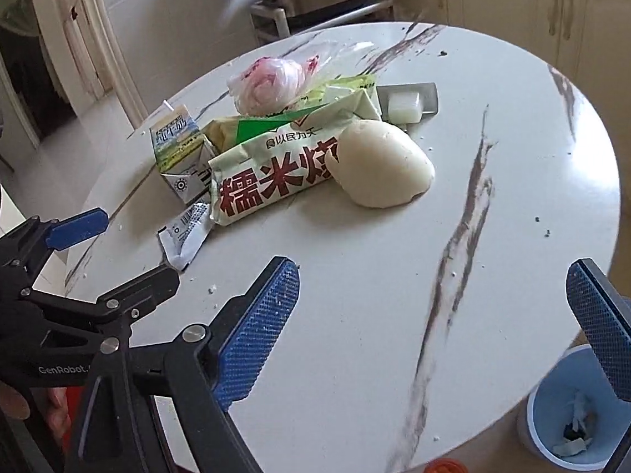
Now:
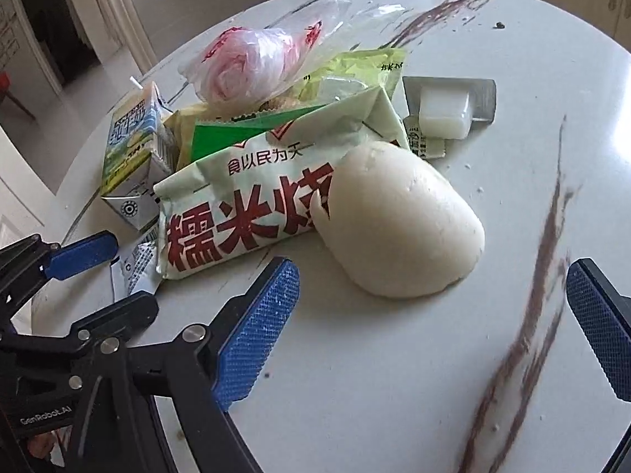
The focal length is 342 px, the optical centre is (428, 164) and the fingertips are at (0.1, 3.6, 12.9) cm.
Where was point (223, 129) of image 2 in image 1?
[260, 121]
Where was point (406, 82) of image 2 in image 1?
[378, 90]
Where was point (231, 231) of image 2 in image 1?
[270, 182]
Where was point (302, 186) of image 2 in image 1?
[317, 151]
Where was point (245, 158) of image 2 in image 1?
[278, 137]
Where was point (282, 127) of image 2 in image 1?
[301, 118]
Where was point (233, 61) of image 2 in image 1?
[265, 79]
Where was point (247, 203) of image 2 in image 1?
[281, 164]
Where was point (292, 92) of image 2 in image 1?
[304, 100]
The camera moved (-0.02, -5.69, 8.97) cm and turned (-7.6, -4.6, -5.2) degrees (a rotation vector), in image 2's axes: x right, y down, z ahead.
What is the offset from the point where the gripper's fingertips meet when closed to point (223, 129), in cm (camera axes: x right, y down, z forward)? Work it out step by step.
In image 1: (260, 121)
Lens distortion: too large to triangulate
Depth by eye ≈ 15.2 cm
Right of the camera ≈ -10.6 cm
Down from the camera ≈ -1.8 cm
Offset = (right, down, depth) - fingertips = (-10.6, -1.8, 15.2) - (0.1, 3.6, 12.9) = (-10.7, -5.4, 2.3) cm
Between the fingers? no
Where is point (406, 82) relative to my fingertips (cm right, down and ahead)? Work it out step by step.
In image 1: (378, 90)
Lens distortion: small
With the camera's turn undone = (378, 90) rotated by (7.6, 4.6, 5.2) degrees = (414, 38)
Parallax in y = 38 - 82 = -44 px
Pixels from centre = 38 - 164 = -126 px
Depth = (focal length * move down - pixels from centre * move ahead) / parallax = (342 * (-5.69) - (-126) * 8.97) / (-44) = (-1945.98 - (-1130.22)) / (-44) = -815.76 / (-44) = 18.5 cm
Right of the camera = (x - centre x) * depth / focal length = (406 - 428) * 18.5 / 342 = -1.2 cm
Down from the camera = (y - centre y) * depth / focal length = (82 - 164) * 18.5 / 342 = -4.4 cm
Offset = (right, down, depth) - fingertips = (-1.2, -4.4, 18.5) - (0.1, 3.6, 12.9) = (-1.3, -8.0, 5.6) cm
Between the fingers? no
